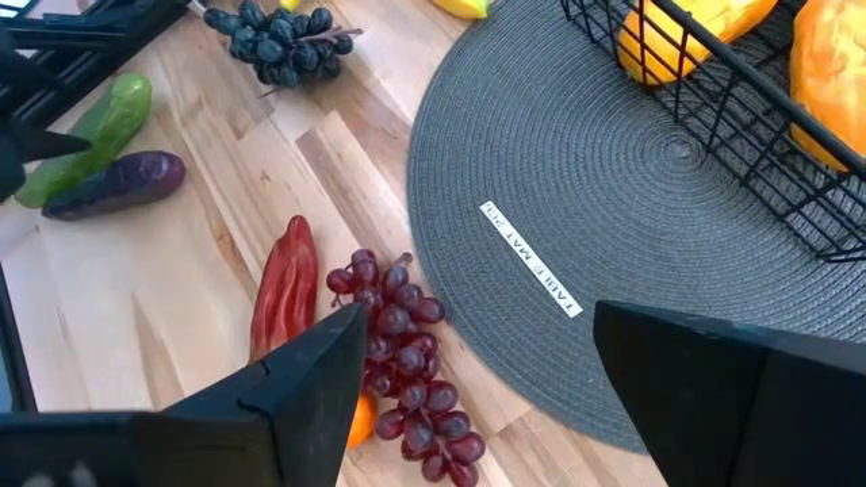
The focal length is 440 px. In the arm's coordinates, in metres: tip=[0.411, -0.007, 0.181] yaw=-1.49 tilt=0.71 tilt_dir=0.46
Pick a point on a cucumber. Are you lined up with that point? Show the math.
Cucumber: pixel (112, 119)
Where the gripper would land if lowered vertically: (547, 356)
Gap right in the picture: about -0.371 m
Gap up in the picture: about 0.211 m
Picture right, in the arm's axes = (cos(yaw), sin(yaw)) = (cos(-1.49), sin(-1.49)) = (0.081, -0.997)
Picture up, in the arm's axes = (-sin(yaw), cos(yaw)) = (0.997, 0.081)
Move = gap right * picture right + gap up * picture up = -0.371 * (0.081, -0.997) + 0.211 * (0.997, 0.081) = (0.180, 0.387) m
Goal = tip + move = (0.411, -0.007) + (0.180, 0.387) = (0.591, 0.380) m
Distance to move = sqrt(0.180^2 + 0.387^2) = 0.427 m
Lined up (within 0.02 m)? 0.427 >= 0.02, so no
